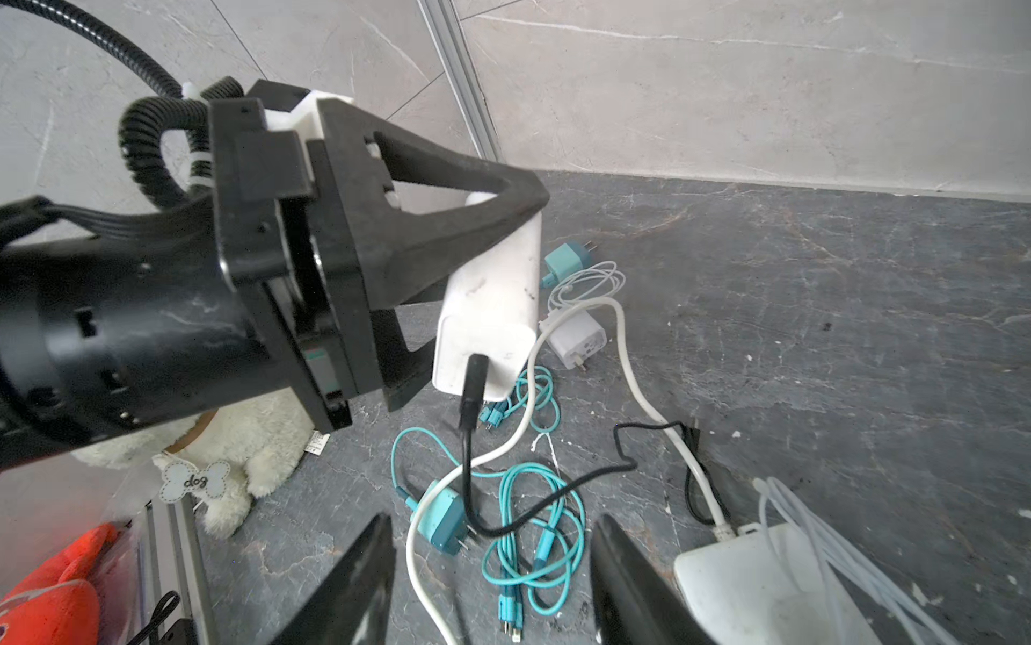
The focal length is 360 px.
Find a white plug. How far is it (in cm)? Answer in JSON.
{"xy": [578, 339], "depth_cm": 36.0}
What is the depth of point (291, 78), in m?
0.473
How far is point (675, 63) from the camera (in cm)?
41.8
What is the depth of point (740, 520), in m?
0.250
